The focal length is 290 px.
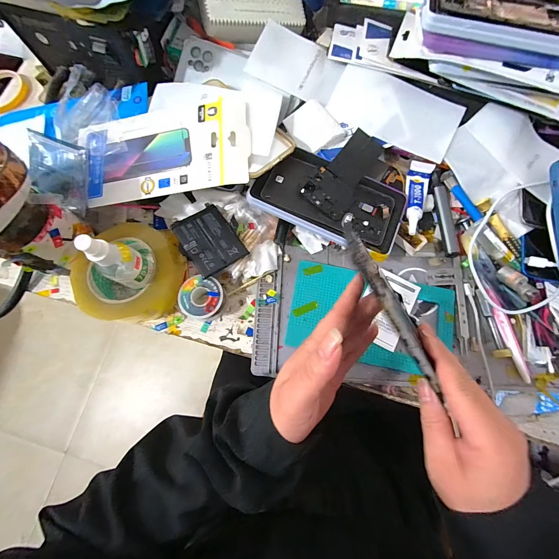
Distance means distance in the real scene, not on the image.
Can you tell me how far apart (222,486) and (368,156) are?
380 millimetres

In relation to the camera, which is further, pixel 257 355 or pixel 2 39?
pixel 2 39

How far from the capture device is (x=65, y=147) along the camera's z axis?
0.344 m

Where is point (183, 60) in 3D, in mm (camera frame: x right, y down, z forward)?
(-135, -312, 405)

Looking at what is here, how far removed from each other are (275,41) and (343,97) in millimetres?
122

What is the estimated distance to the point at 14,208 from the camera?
0.911 feet

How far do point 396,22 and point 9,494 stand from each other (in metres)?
1.643

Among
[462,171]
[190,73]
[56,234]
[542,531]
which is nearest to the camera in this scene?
[542,531]

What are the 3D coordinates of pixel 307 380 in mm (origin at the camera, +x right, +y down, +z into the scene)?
(20, 69, 199)

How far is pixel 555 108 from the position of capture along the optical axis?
1.086ft

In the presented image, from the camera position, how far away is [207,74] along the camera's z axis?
15.89 inches

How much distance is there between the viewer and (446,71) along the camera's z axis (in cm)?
33.8

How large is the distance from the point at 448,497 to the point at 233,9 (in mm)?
579

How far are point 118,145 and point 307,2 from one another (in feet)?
1.090

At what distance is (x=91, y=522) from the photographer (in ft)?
0.793

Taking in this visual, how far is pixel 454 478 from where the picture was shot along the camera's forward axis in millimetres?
219

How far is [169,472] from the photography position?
254 mm

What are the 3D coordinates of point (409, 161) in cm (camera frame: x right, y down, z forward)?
(17.6, -16.0, 38.1)

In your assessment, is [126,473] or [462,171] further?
[462,171]

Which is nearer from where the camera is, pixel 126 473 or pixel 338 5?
pixel 126 473

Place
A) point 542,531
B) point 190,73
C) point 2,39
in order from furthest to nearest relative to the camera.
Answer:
point 2,39 → point 190,73 → point 542,531

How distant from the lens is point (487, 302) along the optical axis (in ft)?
1.127

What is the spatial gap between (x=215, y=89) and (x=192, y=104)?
0.036 m
